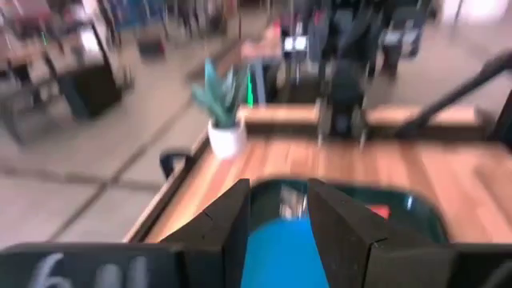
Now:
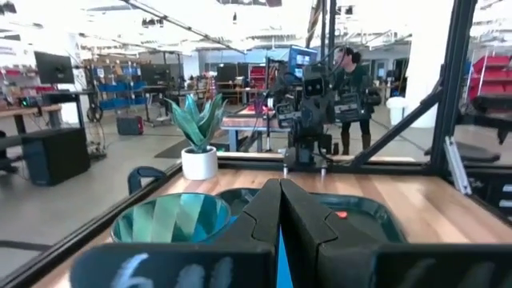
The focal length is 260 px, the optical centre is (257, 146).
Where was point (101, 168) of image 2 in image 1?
[132, 101]
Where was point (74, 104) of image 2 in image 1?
[92, 33]
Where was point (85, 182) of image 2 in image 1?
[121, 116]
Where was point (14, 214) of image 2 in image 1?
[71, 151]
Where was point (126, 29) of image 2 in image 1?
out of view
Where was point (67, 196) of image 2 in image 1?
[109, 131]
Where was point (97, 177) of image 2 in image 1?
[130, 111]
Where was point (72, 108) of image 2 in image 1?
[90, 38]
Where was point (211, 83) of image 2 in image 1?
out of view
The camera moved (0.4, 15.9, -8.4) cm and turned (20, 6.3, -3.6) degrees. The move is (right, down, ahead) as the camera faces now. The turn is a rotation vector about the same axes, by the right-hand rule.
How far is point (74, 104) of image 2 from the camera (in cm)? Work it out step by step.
Same point in image 1: (92, 33)
Lens distortion: small
Corrected for the turn = (92, 33) rotated by (-20, -6.3, 3.6) degrees = (71, 115)
Disparity in y = 115 - 104 = 11 px
Pixels from centre = 115 - 146 = -31 px
Depth = (focal length · move down - pixels from centre · move ahead) / disparity = (260 · 15.9 - (-31) · (-8.4)) / 11 = (4134 - 260.4) / 11 = 3873.6 / 11 = 352.1 cm
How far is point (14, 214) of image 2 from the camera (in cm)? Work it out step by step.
Same point in image 1: (71, 151)
Lens distortion: small
Corrected for the turn = (71, 151) rotated by (-20, -6.3, 3.6) degrees = (6, 236)
Disparity in y = 236 - 214 = 22 px
Pixels from centre = 236 - 146 = 90 px
Depth = (focal length · move down - pixels from centre · move ahead) / disparity = (260 · 15.9 - 90 · (-8.4)) / 22 = (4134 - (-756)) / 22 = 4890 / 22 = 222.3 cm
